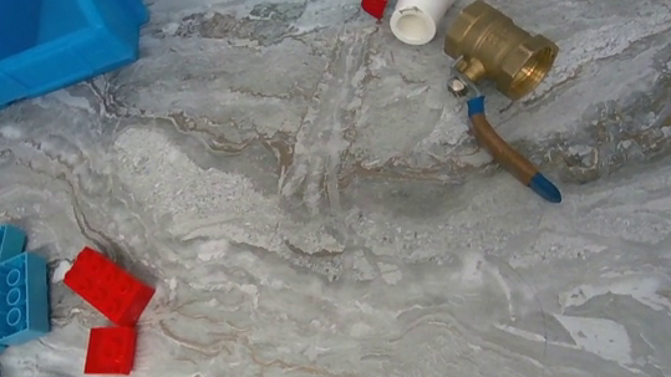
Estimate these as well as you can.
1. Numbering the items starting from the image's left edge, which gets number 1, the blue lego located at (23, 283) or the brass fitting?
the blue lego
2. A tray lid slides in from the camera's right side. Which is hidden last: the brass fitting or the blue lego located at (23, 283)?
the blue lego
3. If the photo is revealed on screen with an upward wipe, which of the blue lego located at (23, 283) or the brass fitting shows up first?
the blue lego
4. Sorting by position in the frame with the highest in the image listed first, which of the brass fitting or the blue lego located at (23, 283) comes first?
the brass fitting
